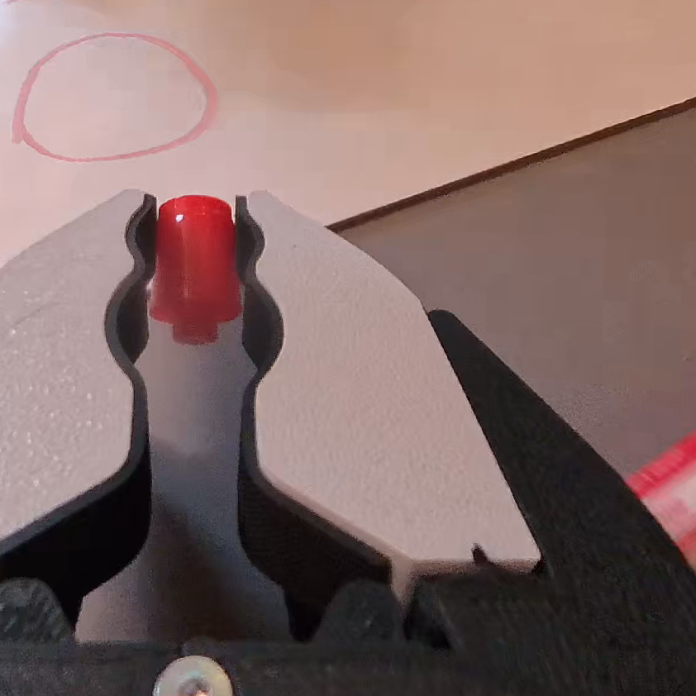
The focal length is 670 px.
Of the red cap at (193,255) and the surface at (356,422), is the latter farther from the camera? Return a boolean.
False
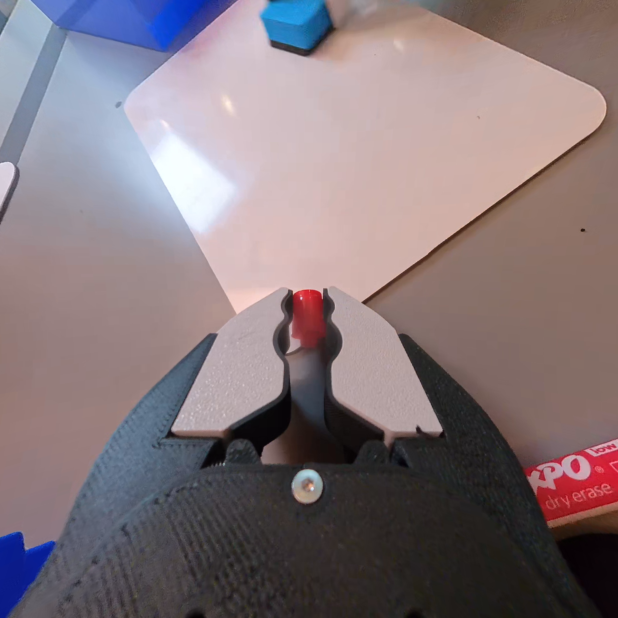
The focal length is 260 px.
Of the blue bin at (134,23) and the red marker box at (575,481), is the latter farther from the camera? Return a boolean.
False
